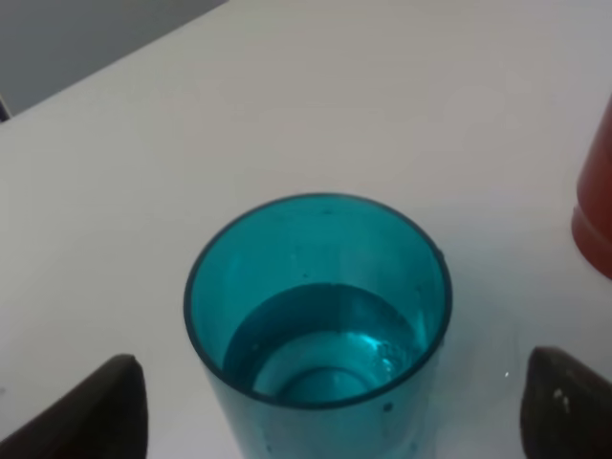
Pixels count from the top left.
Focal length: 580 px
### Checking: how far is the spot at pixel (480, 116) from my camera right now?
Approximately 0.345 meters.

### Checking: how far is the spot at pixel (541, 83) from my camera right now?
Approximately 0.361 meters.

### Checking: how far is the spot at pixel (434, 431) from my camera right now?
Approximately 0.219 meters.

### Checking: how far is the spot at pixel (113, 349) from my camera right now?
Approximately 0.250 meters.

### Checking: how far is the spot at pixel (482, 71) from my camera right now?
Approximately 0.375 meters.

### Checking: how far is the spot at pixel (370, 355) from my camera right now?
Approximately 0.231 meters.

